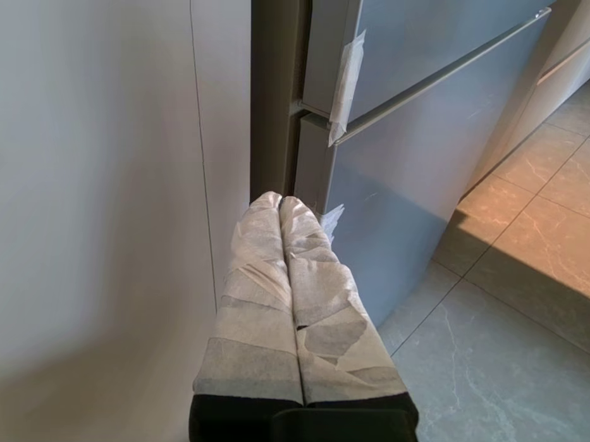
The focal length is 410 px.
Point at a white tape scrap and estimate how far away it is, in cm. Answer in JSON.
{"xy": [353, 49], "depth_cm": 36.1}
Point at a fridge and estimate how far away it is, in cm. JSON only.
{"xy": [384, 74], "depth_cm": 43.5}
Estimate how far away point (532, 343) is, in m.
1.14
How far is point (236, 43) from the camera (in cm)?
36.9
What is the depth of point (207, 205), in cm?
46.3
